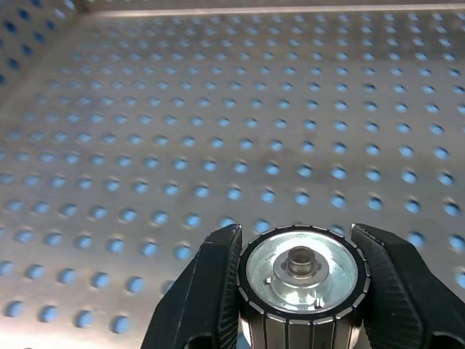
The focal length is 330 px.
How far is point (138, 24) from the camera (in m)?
0.263
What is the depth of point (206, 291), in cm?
6.6
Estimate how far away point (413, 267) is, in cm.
7.1
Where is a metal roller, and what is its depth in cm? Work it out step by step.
Pixel: (304, 277)
Edge pixels: (240, 297), (365, 297)
Apparent span = 365 − 240 = 125 px
Real span ≈ 3.0 cm
Depth = focal length × real span ÷ apparent span = 330 × 3.0 ÷ 125 = 7.9 cm
